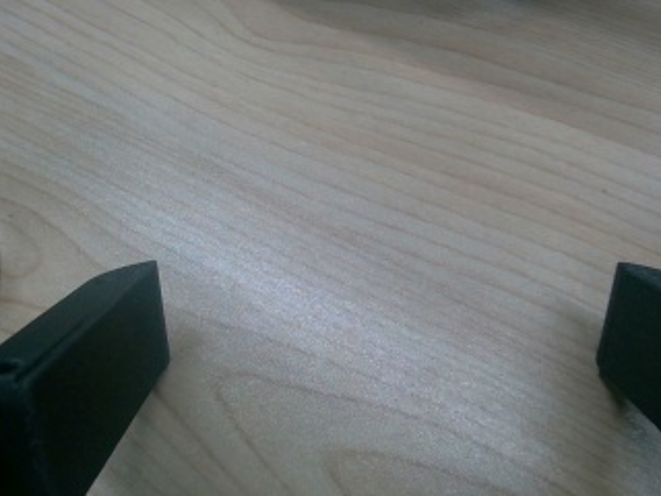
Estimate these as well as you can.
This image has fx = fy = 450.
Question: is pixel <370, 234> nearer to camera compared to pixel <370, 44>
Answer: yes

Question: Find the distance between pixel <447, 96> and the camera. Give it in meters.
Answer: 0.135

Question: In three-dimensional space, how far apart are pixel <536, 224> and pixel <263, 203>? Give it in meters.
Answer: 0.071

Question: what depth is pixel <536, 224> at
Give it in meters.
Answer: 0.114

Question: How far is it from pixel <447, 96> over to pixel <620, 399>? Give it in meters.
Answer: 0.093

